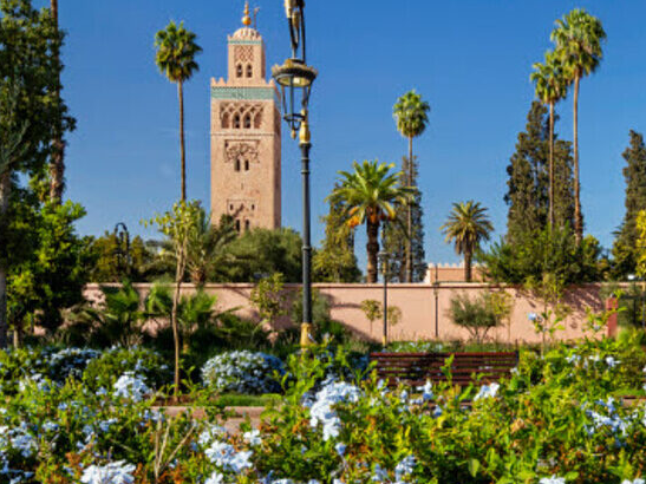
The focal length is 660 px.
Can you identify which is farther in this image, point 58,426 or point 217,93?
point 217,93

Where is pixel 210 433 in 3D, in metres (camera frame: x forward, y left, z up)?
(2.56, 0.41, -0.71)

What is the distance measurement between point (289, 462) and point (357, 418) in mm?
286

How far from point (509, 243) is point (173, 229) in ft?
62.2

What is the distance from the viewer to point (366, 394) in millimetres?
2634

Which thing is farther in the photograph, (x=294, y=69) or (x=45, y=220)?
(x=45, y=220)

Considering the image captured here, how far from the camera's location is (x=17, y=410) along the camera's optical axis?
3190 millimetres

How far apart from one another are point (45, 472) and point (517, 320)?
2524 centimetres

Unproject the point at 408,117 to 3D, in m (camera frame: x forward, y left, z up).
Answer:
(44.63, -5.86, 8.53)

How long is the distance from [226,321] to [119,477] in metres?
13.9

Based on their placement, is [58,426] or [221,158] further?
[221,158]

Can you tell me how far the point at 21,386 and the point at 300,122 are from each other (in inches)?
296

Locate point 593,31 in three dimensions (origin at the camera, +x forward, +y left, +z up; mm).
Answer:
(32137, -13857, 10839)

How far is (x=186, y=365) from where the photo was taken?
12.3 m

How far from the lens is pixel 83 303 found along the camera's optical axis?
19.2 meters

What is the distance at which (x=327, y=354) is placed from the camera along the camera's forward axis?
2.83 m

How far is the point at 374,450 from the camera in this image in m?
2.26

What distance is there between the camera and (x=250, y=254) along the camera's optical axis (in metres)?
38.5

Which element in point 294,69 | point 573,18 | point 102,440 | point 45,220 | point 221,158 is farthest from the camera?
point 221,158

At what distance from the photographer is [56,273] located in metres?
18.3

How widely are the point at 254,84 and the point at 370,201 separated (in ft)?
118

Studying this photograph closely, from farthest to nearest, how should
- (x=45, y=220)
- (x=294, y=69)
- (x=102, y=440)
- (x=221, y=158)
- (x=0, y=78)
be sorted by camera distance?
1. (x=221, y=158)
2. (x=45, y=220)
3. (x=0, y=78)
4. (x=294, y=69)
5. (x=102, y=440)

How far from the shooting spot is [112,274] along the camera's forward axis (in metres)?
32.8
